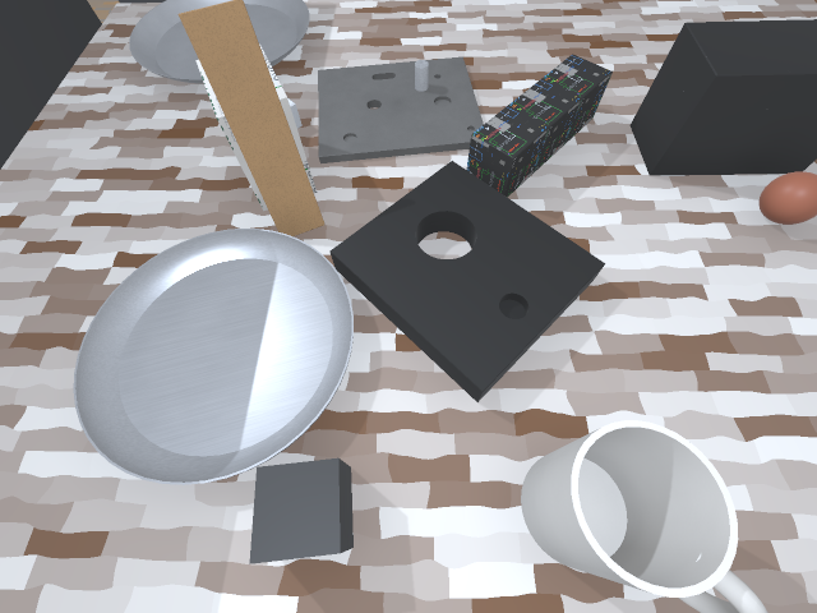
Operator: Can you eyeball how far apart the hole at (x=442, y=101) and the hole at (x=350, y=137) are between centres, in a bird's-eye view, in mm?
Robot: 110 mm
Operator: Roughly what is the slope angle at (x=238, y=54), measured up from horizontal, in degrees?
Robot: 68°
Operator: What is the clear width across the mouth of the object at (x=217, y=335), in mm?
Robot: 192 mm
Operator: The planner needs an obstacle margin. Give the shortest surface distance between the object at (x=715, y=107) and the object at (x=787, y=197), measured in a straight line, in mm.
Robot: 29 mm
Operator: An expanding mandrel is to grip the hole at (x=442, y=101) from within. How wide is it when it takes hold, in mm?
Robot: 18 mm
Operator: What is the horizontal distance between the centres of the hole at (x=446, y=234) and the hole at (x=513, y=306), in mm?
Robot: 80 mm
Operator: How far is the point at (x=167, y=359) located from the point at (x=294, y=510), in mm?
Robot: 161 mm
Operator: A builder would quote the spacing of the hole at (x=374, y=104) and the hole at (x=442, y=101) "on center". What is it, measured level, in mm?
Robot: 73 mm
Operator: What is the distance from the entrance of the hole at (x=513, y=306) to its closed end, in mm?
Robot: 10 mm
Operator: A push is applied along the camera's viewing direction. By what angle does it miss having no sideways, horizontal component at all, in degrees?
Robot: 28°
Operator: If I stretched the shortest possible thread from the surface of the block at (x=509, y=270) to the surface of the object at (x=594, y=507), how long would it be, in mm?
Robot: 52 mm
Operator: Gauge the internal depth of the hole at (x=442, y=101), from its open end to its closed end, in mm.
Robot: 4 mm
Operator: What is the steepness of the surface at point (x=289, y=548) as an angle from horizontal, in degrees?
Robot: 0°
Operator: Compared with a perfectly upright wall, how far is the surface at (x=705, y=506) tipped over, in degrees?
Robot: 0°
